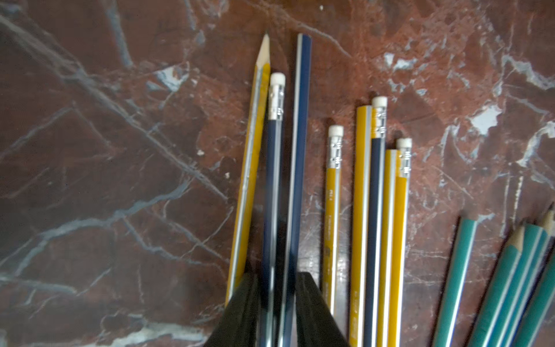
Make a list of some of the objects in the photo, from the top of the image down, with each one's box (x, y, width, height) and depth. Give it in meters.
1. yellow pencil: [225, 34, 45, 271]; 0.090 m
2. yellow pencil: [349, 106, 23, 241]; 0.097 m
3. yellow pencil: [322, 125, 21, 190]; 0.094 m
4. yellow pencil: [388, 138, 24, 209]; 0.102 m
5. yellow pencil: [376, 149, 21, 198]; 0.101 m
6. green pencil: [432, 218, 45, 129]; 0.112 m
7. green pencil: [467, 228, 57, 119]; 0.119 m

